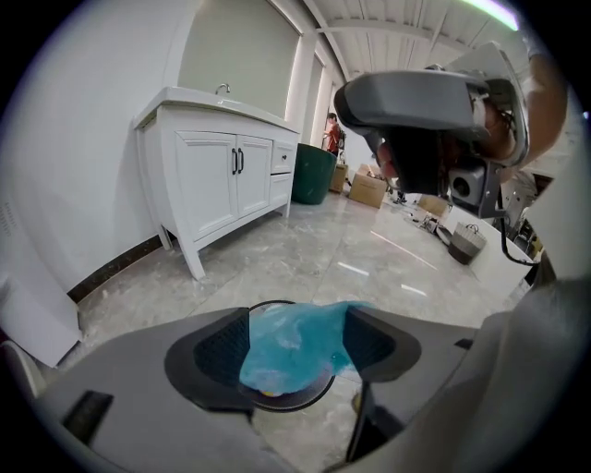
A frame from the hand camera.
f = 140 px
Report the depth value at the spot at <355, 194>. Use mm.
Around 2290 millimetres.
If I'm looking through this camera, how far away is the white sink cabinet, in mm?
Around 595 millimetres.
